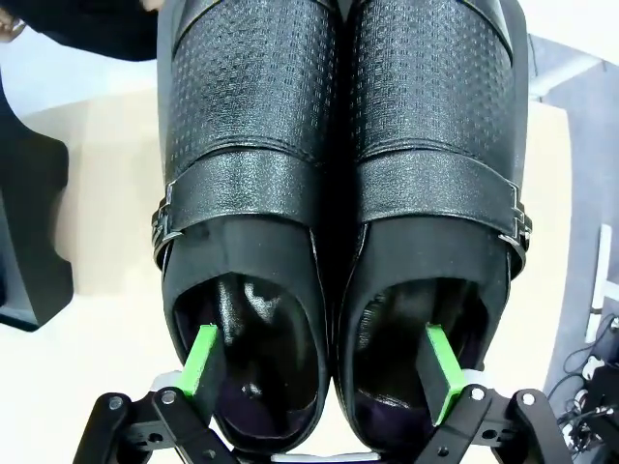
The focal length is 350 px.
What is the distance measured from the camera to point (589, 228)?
1.080 m

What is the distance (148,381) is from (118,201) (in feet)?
0.581

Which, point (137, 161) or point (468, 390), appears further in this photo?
point (137, 161)

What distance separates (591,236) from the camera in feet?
3.546

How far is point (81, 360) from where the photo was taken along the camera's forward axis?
31.0 cm

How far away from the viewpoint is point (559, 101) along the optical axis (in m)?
1.030

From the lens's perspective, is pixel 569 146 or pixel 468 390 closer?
pixel 468 390

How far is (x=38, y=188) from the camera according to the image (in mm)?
257

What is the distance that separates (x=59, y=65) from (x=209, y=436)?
412mm

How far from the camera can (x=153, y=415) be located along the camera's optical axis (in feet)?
0.276

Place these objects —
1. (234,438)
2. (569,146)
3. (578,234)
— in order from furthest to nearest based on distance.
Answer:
1. (578,234)
2. (569,146)
3. (234,438)

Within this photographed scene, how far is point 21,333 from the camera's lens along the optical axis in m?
0.318

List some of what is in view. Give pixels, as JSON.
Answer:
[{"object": "broad strap", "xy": [252, 188]}]

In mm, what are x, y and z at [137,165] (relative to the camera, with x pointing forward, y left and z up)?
(284, 154, 66)

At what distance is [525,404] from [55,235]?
0.397 meters

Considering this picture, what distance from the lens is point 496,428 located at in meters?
0.080

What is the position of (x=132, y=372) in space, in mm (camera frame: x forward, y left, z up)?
(304, 180, -135)

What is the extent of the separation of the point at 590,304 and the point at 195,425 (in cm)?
159.0
